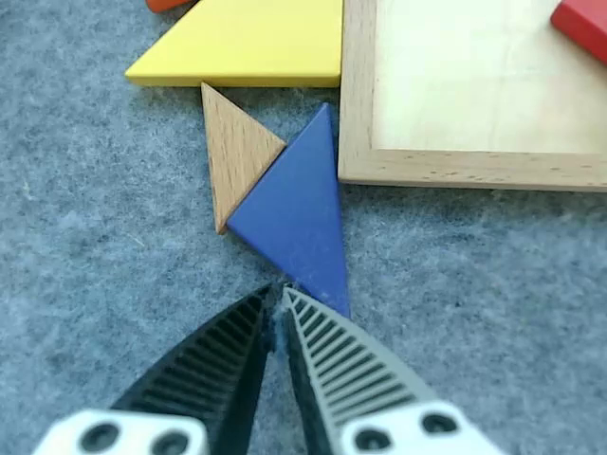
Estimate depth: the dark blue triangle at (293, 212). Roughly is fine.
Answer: ~13 centimeters.
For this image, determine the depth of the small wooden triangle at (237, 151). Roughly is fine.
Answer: ~13 centimeters.
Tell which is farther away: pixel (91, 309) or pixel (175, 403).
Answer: Pixel (91, 309).
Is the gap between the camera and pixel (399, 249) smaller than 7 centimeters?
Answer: Nope.
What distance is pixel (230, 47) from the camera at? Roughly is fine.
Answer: ~13 centimeters.
